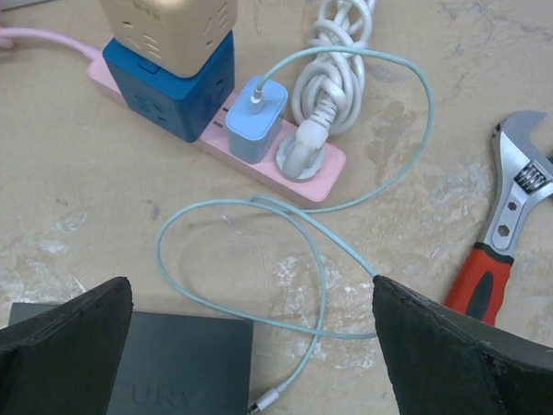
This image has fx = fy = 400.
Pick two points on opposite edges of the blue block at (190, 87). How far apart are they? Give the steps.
Actual size ≈ 7.5 cm
Endpoints: (122, 92), (234, 85)
Size in the image = √((234 − 122)² + (92 − 85)²) = 112 px
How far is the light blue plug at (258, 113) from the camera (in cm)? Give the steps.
Actual size ≈ 5.5 cm
Endpoints: (233, 155), (278, 82)
Size in the image = √((278 − 233)² + (155 − 82)²) = 86 px
Depth = focal length × actual size ÷ size in the image = 400 × 5.5 ÷ 86 = 25.6 cm
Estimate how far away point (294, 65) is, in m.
0.334
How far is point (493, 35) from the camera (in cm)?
34.6
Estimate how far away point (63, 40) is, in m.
0.315
